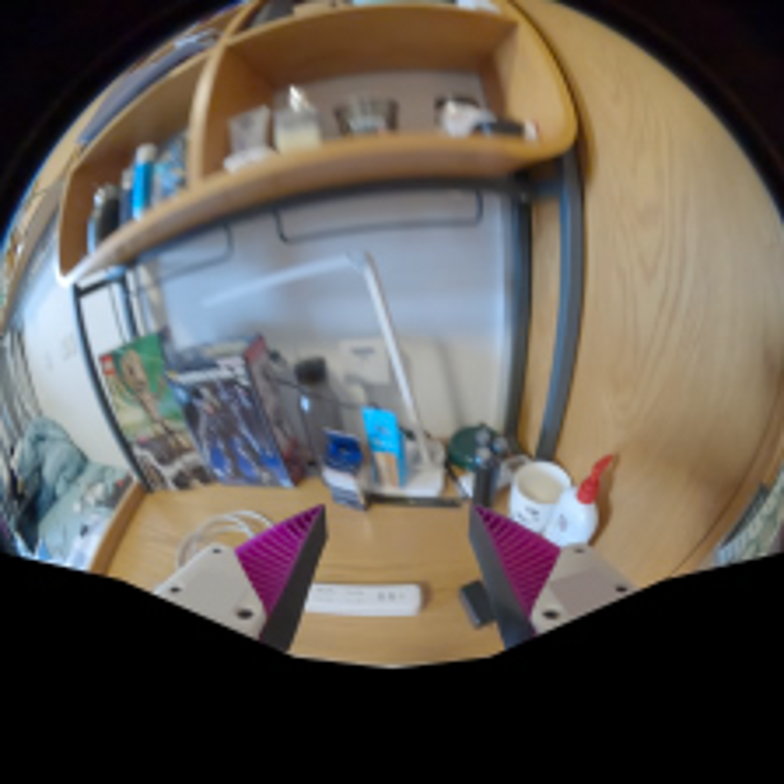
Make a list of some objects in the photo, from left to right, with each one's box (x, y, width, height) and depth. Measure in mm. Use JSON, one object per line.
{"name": "model kit box", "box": [98, 332, 112, 158], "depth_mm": 481}
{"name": "model kit box", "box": [168, 336, 136, 150], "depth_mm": 461}
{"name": "white cable", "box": [175, 511, 98, 56], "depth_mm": 493}
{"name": "white desk lamp", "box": [203, 252, 241, 245], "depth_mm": 549}
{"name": "white power strip", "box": [304, 584, 120, 32], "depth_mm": 339}
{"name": "blue box", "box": [364, 410, 42, 76], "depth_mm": 487}
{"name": "small black box", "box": [458, 581, 36, 45], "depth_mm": 319}
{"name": "white mug", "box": [508, 462, 62, 70], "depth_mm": 426}
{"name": "white bottle with red cap", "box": [542, 455, 70, 91], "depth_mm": 304}

